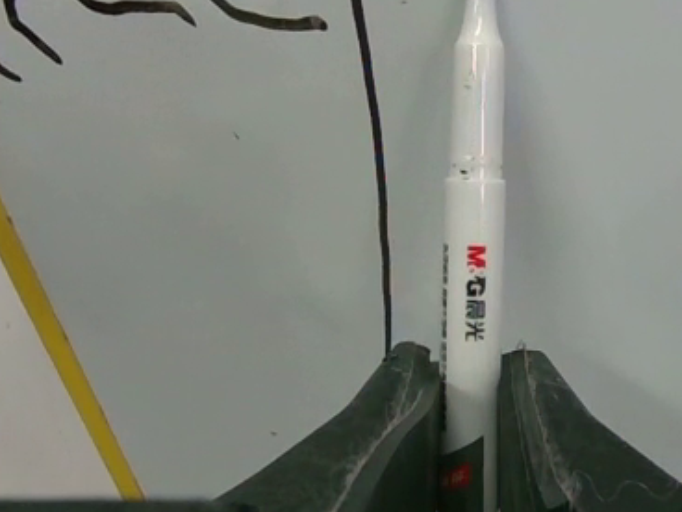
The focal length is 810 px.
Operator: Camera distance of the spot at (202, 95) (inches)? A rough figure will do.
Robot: approximately 6 inches
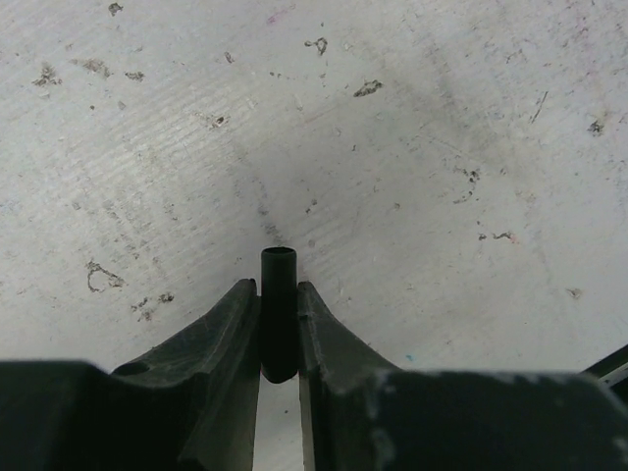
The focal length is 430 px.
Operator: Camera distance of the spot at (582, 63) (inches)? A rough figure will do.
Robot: approximately 7 inches
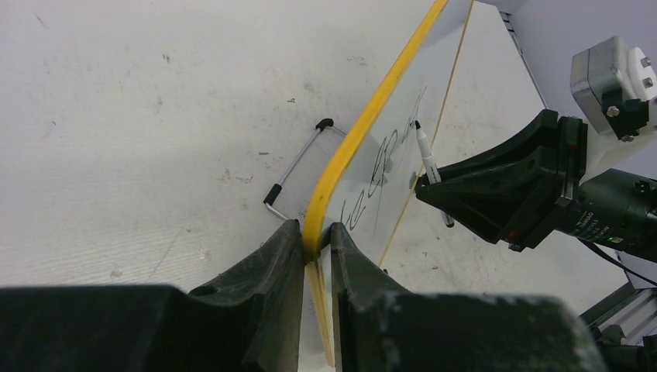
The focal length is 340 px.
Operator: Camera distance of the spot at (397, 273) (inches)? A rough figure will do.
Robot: approximately 17 inches
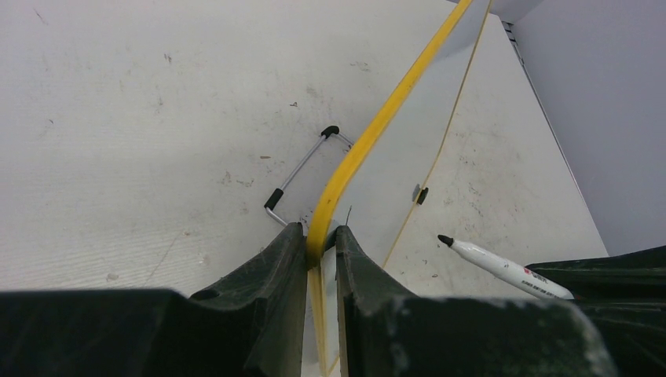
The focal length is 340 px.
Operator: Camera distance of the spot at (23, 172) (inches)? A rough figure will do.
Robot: approximately 11 inches
